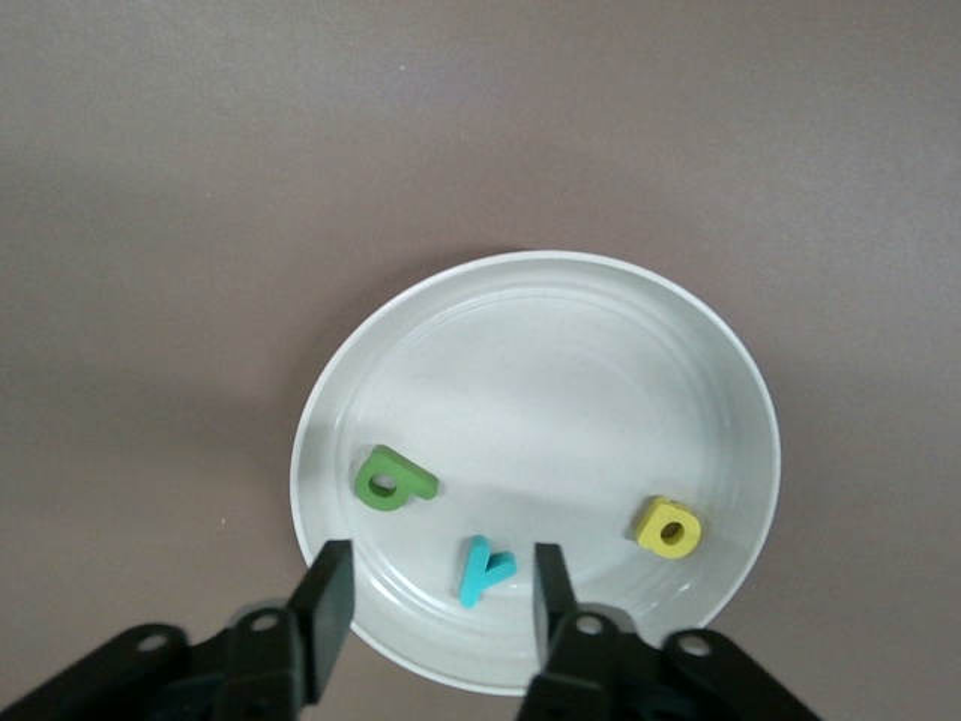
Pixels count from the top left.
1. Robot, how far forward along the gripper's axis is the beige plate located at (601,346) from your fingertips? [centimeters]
Around 8.2 cm to go.
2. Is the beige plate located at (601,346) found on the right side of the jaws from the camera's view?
Yes
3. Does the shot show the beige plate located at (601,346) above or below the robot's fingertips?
The beige plate located at (601,346) appears above the robot's fingertips in the shot.
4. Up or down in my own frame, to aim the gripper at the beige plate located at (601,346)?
Move the gripper up.
